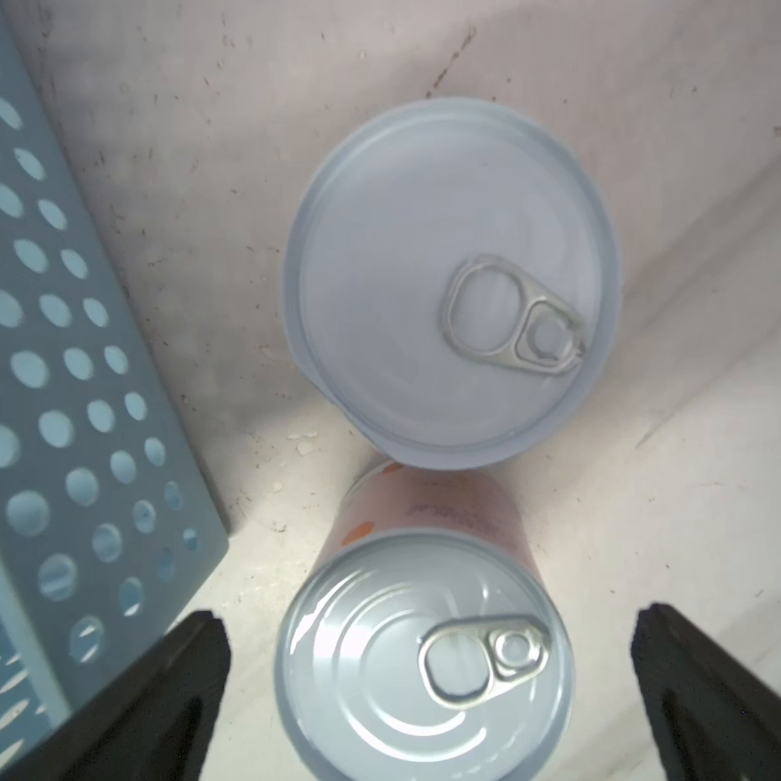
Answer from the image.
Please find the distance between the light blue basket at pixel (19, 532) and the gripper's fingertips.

0.087 m

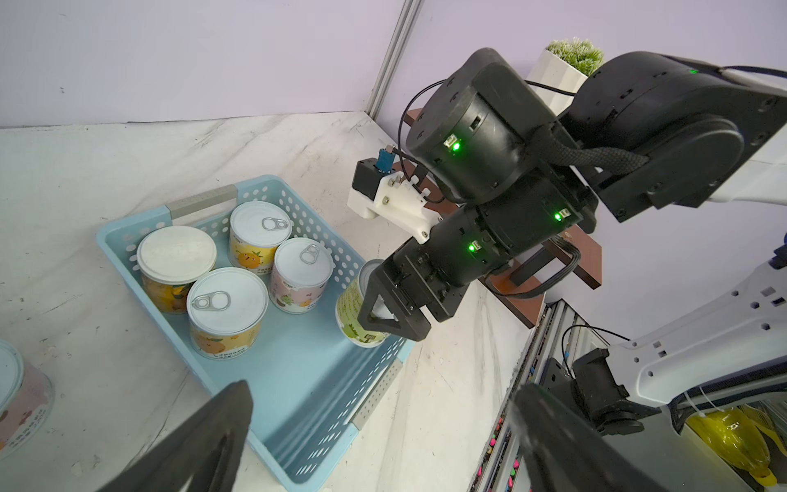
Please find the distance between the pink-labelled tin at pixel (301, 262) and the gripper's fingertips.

0.287 m

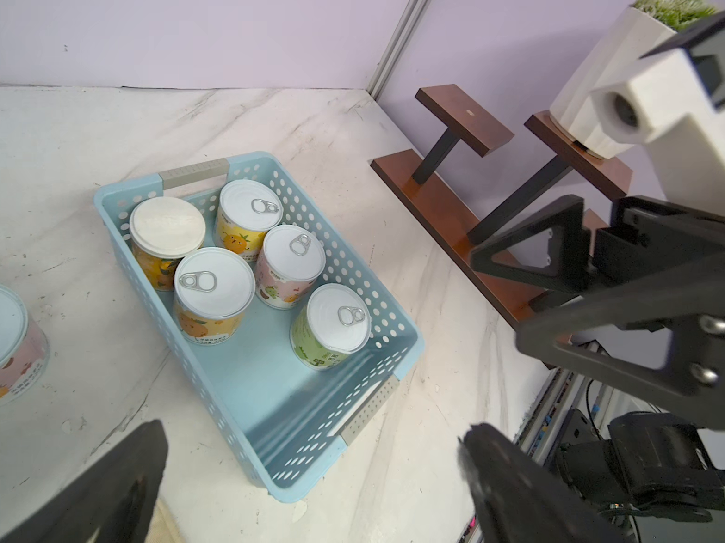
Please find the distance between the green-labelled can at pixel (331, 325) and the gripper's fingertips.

0.235 m

